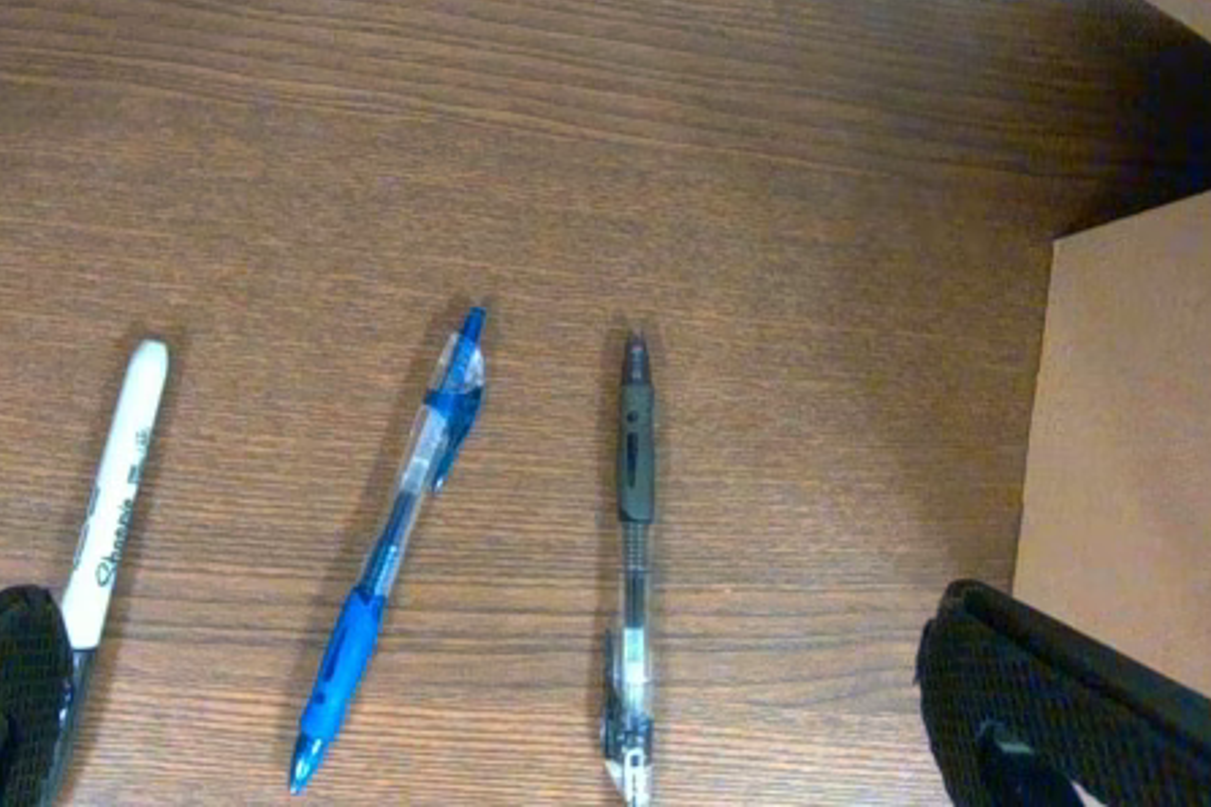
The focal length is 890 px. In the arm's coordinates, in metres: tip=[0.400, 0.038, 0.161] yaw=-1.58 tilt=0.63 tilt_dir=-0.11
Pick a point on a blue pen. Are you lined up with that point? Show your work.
Blue pen: pixel (457, 384)
Where the gripper would land if lowered vertically: (466, 529)
Error right in the picture ≈ -0.003 m
Error up in the picture ≈ 0.042 m
Picture right, in the arm's axes = (cos(yaw), sin(yaw)) = (cos(-1.58), sin(-1.58)) = (-0.009, -1.000)
Picture up, in the arm's axes = (-sin(yaw), cos(yaw)) = (1.000, -0.009)
Move = error right · picture right + error up · picture up = -0.003 · (-0.009, -1.000) + 0.042 · (1.000, -0.009) = (0.042, 0.003) m
Target = tip + move = (0.400, 0.038) + (0.042, 0.003) = (0.442, 0.041) m
Distance to move = √(0.042² + 0.003²) = 0.042 m
Lined up (within 0.02 m)? 0.042 ≥ 0.02, so no
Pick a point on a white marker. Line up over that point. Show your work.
White marker: pixel (88, 590)
Where the gripper would land if lowered vertically: (466, 529)
Error right in the picture ≈ -0.104 m
Error up in the picture ≈ -0.016 m
Picture right, in the arm's axes = (cos(yaw), sin(yaw)) = (cos(-1.58), sin(-1.58)) = (-0.009, -1.000)
Picture up, in the arm's axes = (-sin(yaw), cos(yaw)) = (1.000, -0.009)
Move = error right · picture right + error up · picture up = -0.104 · (-0.009, -1.000) + (-0.016) · (1.000, -0.009) = (-0.015, 0.104) m
Target = tip + move = (0.400, 0.038) + (-0.015, 0.104) = (0.385, 0.142) m
Distance to move = √((-0.015)² + 0.104²) = 0.105 m
Lined up before the move (within 0.02 m)? 0.105 ≥ 0.02, so no
